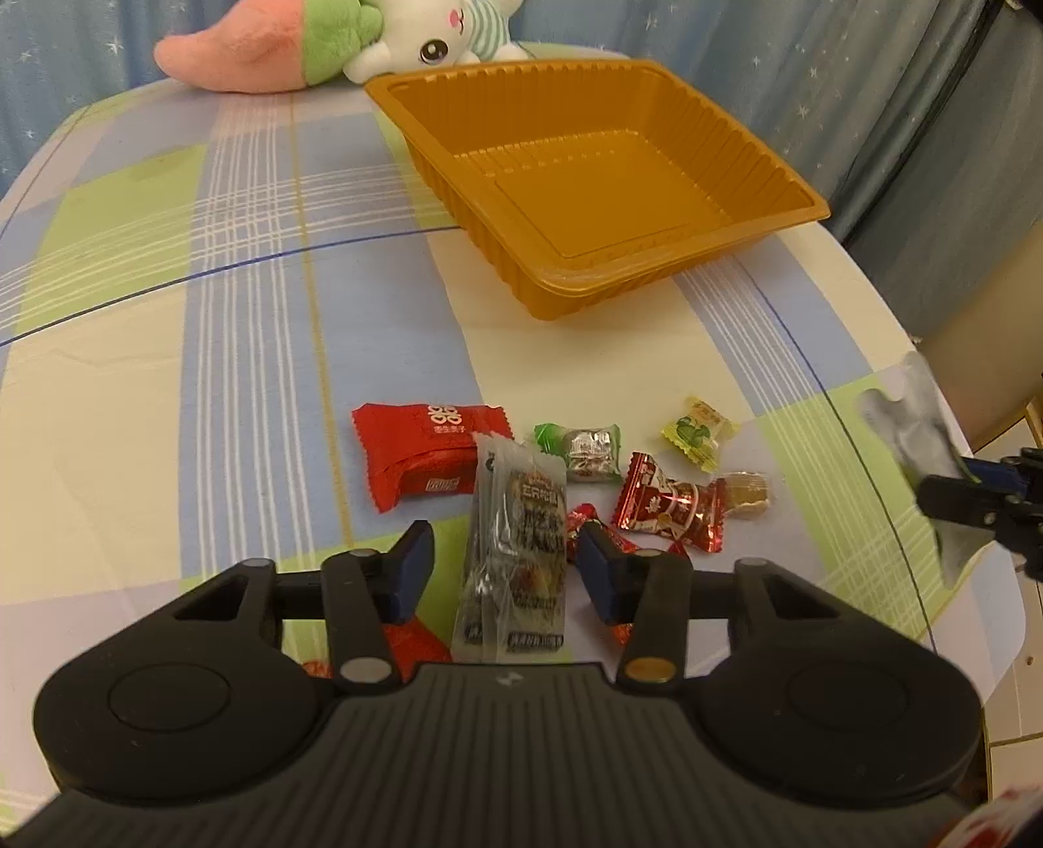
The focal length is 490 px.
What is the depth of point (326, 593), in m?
0.08
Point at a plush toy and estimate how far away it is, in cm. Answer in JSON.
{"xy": [425, 33], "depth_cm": 34.4}
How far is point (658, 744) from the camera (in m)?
0.05
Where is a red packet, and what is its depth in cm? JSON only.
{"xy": [418, 449], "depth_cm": 18.2}
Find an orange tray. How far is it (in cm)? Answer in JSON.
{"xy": [599, 178], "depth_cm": 33.5}
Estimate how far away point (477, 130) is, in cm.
31.1
